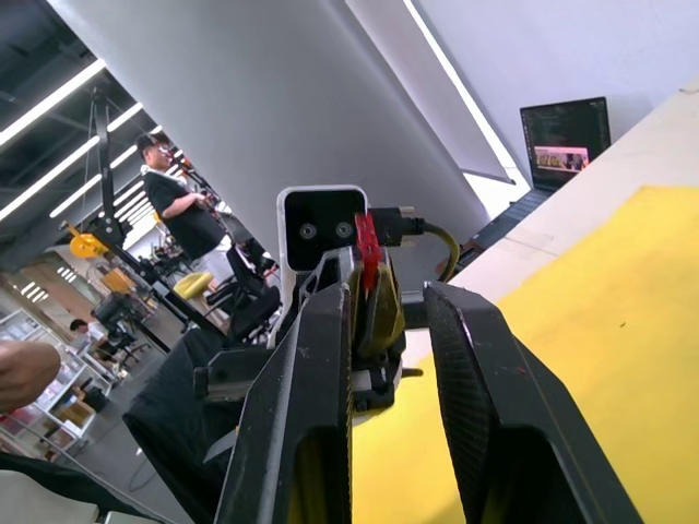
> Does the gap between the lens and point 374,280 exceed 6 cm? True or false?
True.
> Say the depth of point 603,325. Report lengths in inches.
~15.3 in.
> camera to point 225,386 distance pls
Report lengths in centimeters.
~15.9 cm.
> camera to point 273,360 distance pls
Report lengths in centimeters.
~6.9 cm.
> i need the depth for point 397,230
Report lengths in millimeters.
~231 mm.
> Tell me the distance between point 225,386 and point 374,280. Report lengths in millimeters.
~86 mm.
